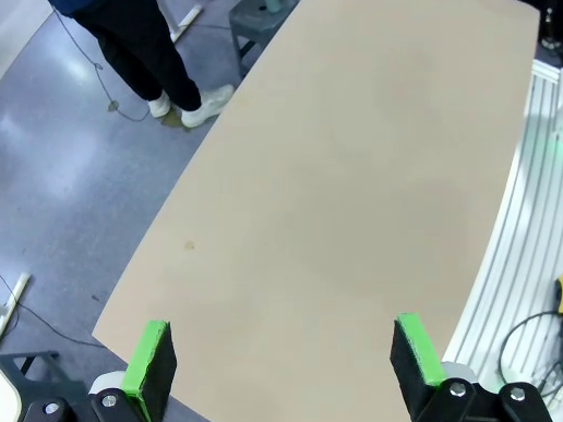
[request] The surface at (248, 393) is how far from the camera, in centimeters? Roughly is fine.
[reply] 62 cm
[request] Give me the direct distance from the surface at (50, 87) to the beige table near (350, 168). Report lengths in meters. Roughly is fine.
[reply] 2.55 m
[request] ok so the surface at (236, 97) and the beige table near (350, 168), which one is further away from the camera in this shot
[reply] the surface at (236, 97)
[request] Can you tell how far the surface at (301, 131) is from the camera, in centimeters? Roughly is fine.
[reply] 79 cm
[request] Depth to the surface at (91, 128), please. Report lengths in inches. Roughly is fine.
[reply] 84 in
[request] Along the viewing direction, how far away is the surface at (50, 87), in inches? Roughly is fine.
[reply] 94 in
